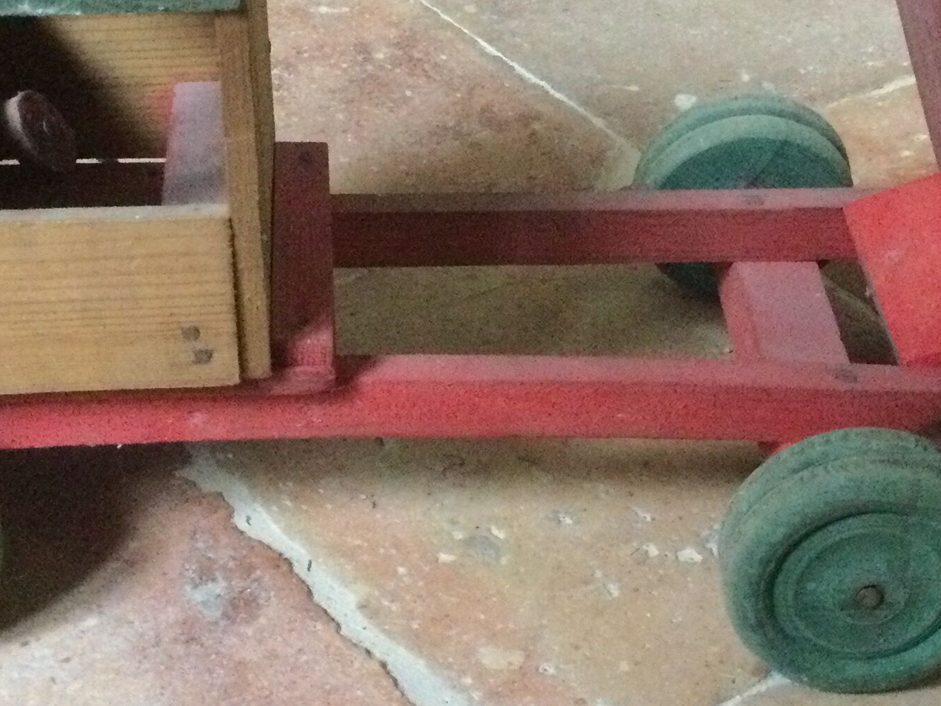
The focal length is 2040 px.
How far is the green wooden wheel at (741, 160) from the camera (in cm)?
63.4
